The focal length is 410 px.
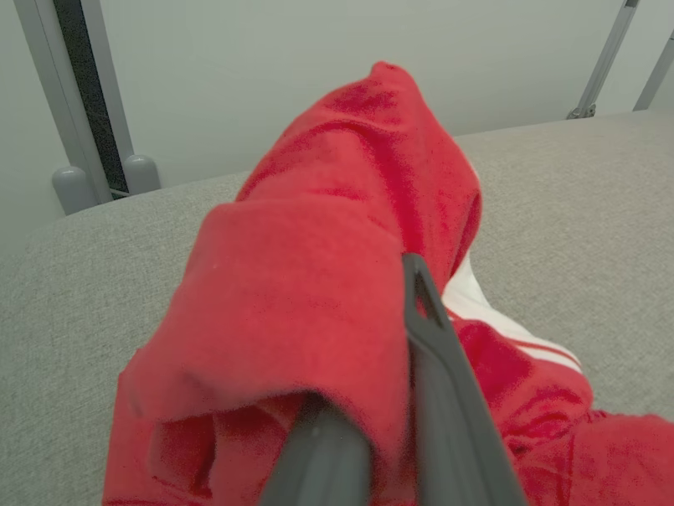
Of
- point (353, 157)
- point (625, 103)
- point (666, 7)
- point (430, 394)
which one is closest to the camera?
point (430, 394)

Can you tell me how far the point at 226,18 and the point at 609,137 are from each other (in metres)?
0.50

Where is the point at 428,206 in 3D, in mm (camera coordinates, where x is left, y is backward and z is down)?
(-26, -116, -14)

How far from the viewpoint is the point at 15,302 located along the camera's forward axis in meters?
0.26

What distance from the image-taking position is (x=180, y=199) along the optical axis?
0.33 m

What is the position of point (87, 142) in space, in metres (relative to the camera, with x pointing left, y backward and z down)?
(0.311, -0.550, -0.138)

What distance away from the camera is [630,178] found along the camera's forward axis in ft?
1.20

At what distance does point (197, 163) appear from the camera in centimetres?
63.2

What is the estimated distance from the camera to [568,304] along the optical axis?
234 millimetres

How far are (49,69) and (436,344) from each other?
22.45 inches

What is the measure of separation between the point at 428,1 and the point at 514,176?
422 mm

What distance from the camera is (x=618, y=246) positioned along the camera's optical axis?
0.913 feet

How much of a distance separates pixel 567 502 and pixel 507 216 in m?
0.24

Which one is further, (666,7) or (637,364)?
(666,7)

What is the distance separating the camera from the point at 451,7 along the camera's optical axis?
645 mm

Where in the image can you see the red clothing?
(316,282)

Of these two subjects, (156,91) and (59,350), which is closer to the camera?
(59,350)

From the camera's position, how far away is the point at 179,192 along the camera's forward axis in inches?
13.62
